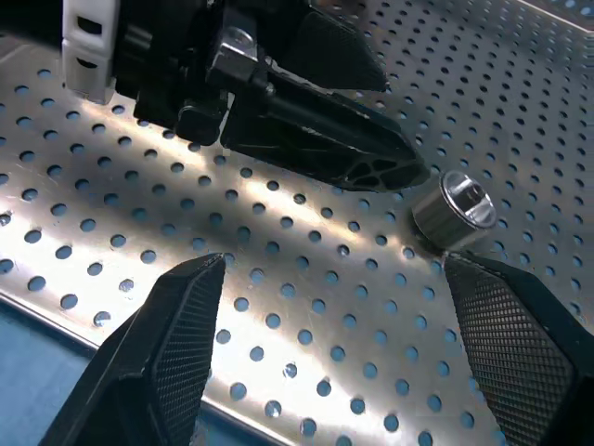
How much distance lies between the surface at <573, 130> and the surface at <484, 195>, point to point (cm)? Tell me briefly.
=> My estimate is 17.4 cm.
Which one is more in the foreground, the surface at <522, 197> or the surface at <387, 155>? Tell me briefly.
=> The surface at <387, 155>, it seems.
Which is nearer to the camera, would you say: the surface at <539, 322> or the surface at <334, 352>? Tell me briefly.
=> The surface at <539, 322>, by the look of it.
